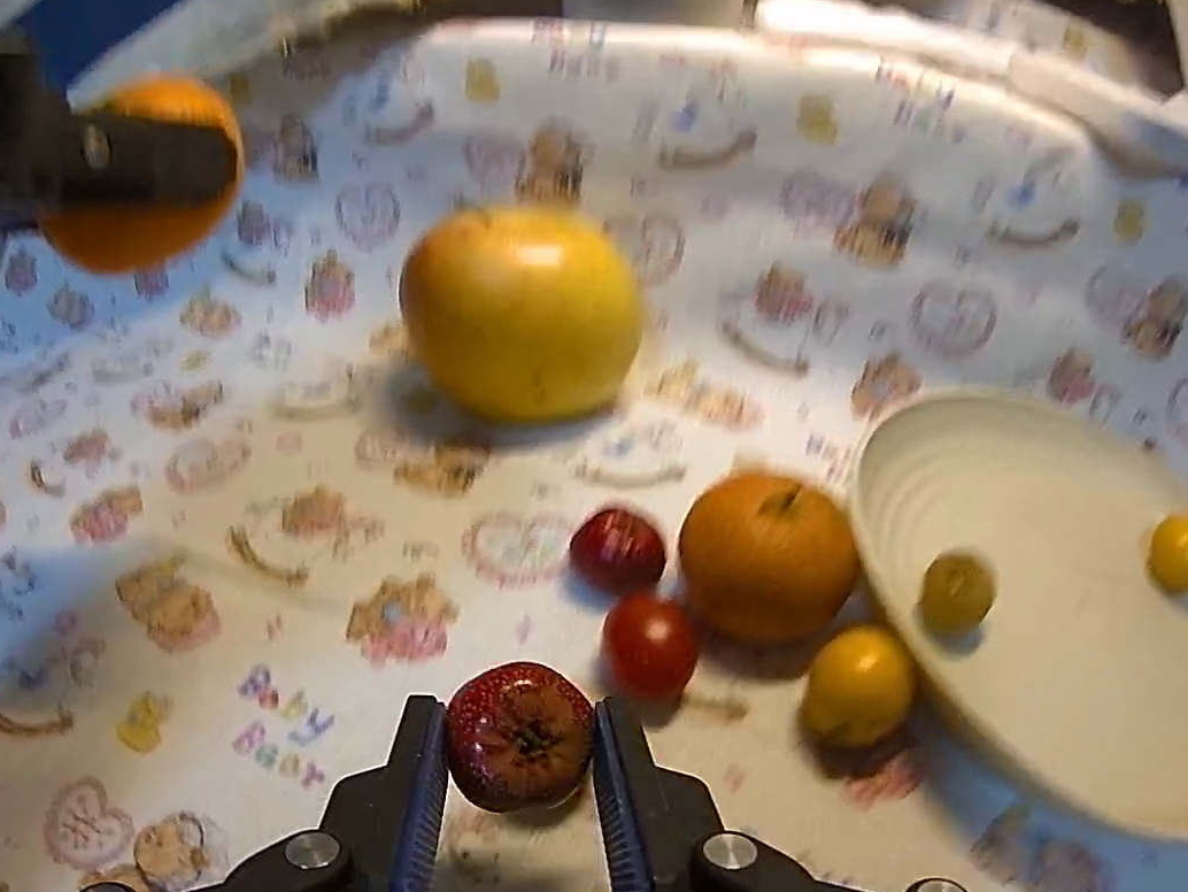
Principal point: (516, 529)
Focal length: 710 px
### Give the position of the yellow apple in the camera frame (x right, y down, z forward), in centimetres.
[0.1, -7.2, 22.5]

